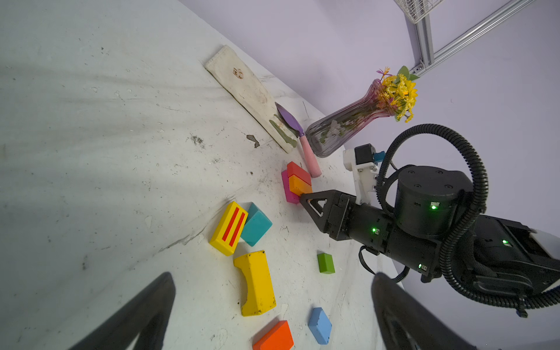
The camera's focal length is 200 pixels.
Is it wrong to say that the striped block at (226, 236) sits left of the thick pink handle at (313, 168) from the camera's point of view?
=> No.
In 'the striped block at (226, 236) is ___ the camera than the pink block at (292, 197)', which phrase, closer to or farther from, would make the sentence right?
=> Closer to.
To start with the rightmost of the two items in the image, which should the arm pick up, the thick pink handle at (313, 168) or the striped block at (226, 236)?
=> The thick pink handle.
